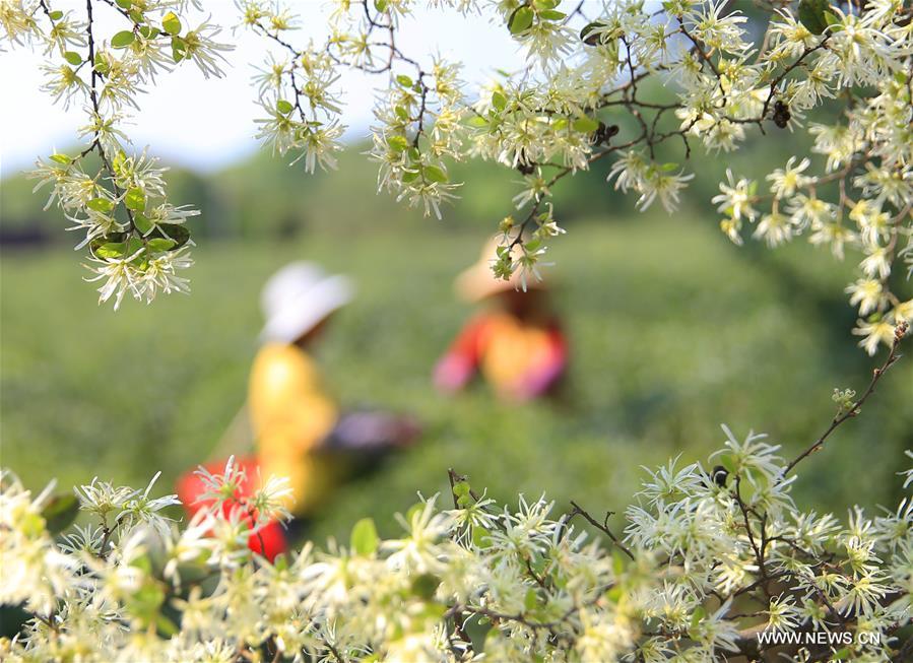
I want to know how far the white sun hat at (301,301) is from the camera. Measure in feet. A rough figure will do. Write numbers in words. fifteen feet
